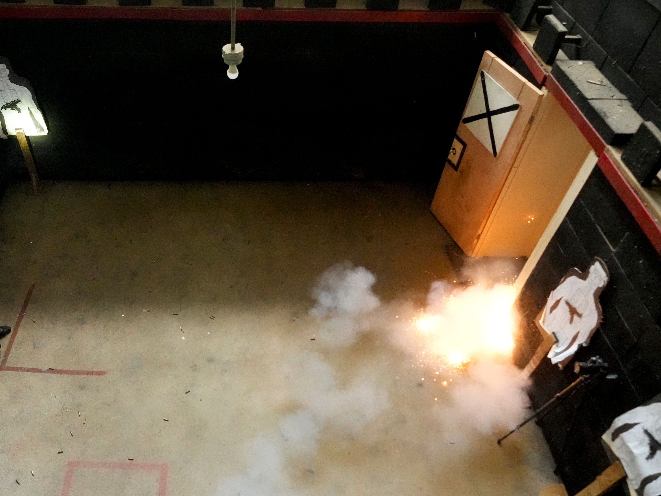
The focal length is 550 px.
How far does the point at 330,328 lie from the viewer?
19.3 feet

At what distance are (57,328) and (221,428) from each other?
6.83 ft

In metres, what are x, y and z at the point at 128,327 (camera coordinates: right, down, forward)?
(-2.12, 0.84, 5.64)

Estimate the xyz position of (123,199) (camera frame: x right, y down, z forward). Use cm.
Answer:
(-267, -62, 694)

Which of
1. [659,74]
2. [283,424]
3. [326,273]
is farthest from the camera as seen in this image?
[326,273]

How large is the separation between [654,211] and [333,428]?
3129mm

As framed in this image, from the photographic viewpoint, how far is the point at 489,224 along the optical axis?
20.9 ft

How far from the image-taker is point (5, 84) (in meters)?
5.86

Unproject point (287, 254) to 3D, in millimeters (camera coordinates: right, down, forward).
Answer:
(-515, 83, 6585)

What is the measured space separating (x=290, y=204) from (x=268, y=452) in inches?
131

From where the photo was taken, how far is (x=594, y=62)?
4.93m

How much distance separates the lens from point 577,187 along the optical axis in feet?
15.7

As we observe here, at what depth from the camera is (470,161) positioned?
21.0ft

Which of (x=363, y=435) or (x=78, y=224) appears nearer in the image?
(x=363, y=435)

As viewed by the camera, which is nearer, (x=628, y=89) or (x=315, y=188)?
(x=628, y=89)

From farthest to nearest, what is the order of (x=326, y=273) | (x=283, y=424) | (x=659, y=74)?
(x=326, y=273), (x=283, y=424), (x=659, y=74)

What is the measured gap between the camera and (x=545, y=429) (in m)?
5.26

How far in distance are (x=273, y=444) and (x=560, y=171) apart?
3.98 meters

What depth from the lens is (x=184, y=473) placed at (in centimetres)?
467

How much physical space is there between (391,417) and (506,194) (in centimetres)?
265

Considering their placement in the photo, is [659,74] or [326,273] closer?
[659,74]

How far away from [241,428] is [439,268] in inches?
119

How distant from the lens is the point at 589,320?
449 cm
